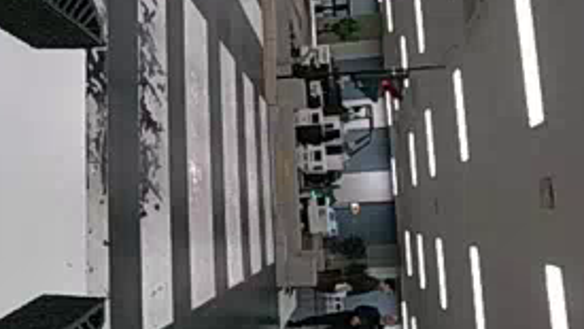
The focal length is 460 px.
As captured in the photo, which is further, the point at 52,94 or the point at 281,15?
the point at 281,15

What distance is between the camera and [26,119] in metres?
0.464

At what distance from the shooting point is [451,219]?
24.599 ft

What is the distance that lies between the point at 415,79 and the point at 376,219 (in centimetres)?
508.8

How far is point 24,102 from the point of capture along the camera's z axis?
46.3 cm

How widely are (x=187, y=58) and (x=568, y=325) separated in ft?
11.608

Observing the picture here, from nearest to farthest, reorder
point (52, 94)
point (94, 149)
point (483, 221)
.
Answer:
point (52, 94), point (94, 149), point (483, 221)

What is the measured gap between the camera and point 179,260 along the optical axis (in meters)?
2.862

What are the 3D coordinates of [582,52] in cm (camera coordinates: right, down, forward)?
(197.6, -76.7, 320.1)

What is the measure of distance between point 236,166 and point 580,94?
288.8 centimetres

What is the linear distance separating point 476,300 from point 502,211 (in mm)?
1709

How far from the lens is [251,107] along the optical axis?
5.451m

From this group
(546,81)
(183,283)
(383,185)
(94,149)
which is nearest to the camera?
(94,149)

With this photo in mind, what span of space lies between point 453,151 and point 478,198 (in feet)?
4.192

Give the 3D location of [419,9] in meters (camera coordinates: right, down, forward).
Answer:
(2.393, -2.926, 8.806)

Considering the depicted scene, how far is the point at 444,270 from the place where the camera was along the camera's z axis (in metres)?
8.147

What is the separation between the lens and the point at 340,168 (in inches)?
409.47

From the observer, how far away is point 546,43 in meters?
3.724

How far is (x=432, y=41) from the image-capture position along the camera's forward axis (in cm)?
794.5

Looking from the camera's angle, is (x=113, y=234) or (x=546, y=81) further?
(x=546, y=81)

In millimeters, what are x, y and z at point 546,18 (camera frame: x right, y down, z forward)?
(2005, -1156, 3702)

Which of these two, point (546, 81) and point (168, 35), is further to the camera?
point (546, 81)

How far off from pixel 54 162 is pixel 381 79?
642.8 cm
